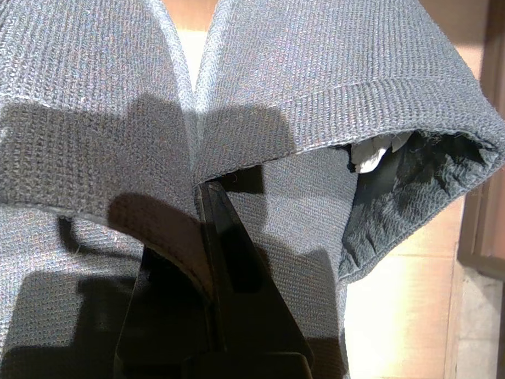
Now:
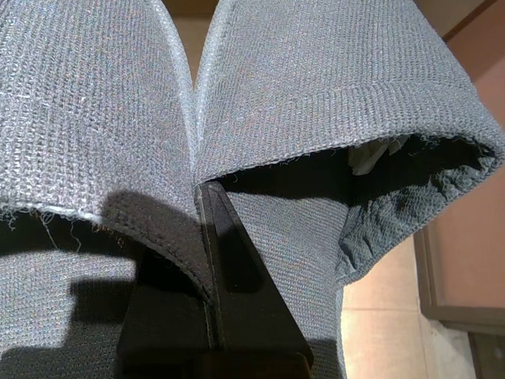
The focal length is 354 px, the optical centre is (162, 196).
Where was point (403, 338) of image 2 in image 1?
[431, 285]
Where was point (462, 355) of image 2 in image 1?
[491, 302]
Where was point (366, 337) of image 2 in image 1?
[389, 284]
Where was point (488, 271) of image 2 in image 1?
out of view
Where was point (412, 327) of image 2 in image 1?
[443, 274]
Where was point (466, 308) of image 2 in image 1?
out of view
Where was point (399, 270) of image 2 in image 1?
[442, 212]
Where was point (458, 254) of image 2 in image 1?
out of view
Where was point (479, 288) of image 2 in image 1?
out of view
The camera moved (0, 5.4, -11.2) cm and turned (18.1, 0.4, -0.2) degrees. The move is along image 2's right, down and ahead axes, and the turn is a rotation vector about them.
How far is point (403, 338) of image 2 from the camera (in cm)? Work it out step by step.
In image 1: (431, 285)
Lens distortion: small
With the camera's turn undone = (431, 285) rotated by (-18.1, -0.4, 0.2) degrees = (465, 419)
Disparity in y = 419 - 338 = 81 px
Pixels from centre = 419 - 196 = 223 px
Depth = (focal length * move down - pixels from centre * move ahead) / disparity = (354 * 5.4 - 223 * (-11.2)) / 81 = (1911.6 - (-2497.6)) / 81 = 4409.2 / 81 = 54.4 cm
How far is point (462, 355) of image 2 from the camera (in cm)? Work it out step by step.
In image 1: (491, 302)
Lens distortion: small
With the camera's turn undone = (491, 302) rotated by (-18.1, -0.4, 0.2) degrees = (540, 442)
Disparity in y = 442 - 355 = 87 px
Pixels from centre = 442 - 196 = 246 px
Depth = (focal length * move down - pixels from centre * move ahead) / disparity = (354 * 5.4 - 246 * (-11.2)) / 87 = (1911.6 - (-2755.2)) / 87 = 4666.8 / 87 = 53.6 cm
